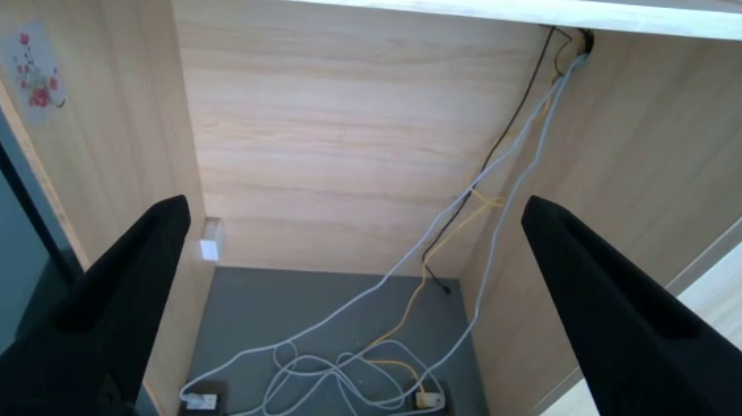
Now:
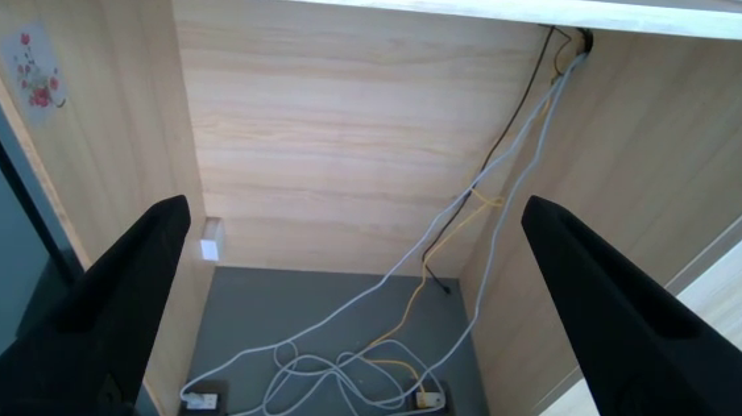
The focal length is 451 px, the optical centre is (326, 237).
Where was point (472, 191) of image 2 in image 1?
[472, 191]
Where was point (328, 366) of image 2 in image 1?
[328, 366]
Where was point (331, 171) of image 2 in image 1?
[331, 171]
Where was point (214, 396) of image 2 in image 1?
[213, 397]
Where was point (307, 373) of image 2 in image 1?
[307, 373]
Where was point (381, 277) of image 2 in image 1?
[381, 277]
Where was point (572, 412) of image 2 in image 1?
[572, 413]
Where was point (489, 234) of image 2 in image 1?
[489, 235]
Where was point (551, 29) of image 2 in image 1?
[552, 29]
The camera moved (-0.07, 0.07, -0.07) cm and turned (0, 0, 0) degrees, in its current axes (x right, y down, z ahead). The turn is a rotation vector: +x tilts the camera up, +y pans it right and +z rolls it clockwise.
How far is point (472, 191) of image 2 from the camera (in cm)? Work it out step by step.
Same point in image 1: (472, 191)
Lens distortion: small
Corrected for the turn = (472, 191) rotated by (0, 0, 0) degrees = (472, 191)
Parallax in x = 472 − 472 = 0 px, too small to triangulate
Depth ≈ 103.6 cm
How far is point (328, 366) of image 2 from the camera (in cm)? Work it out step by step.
Same point in image 1: (328, 366)
Lens distortion: small
Corrected for the turn = (328, 366) rotated by (0, 0, 0) degrees = (328, 366)
Parallax in x = 328 − 328 = 0 px, too small to triangulate
Depth ≈ 108.3 cm
